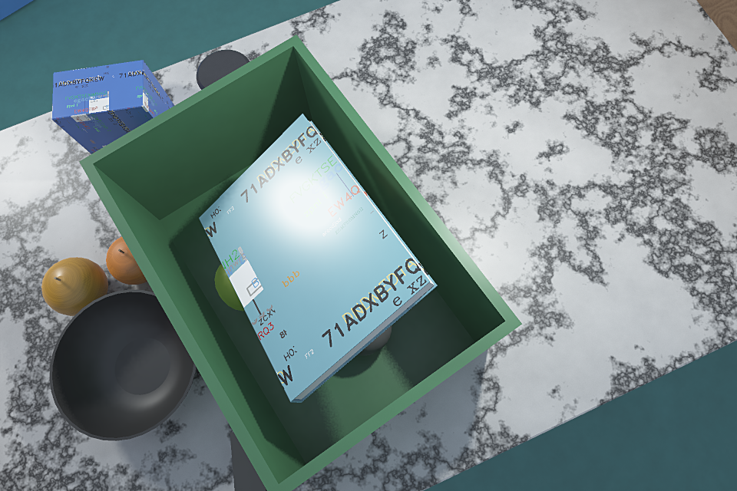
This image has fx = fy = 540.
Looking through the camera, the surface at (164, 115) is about 55.9 centimeters away.
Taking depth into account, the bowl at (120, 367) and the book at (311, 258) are 31.0 centimeters apart.
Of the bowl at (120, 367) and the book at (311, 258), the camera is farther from the bowl.
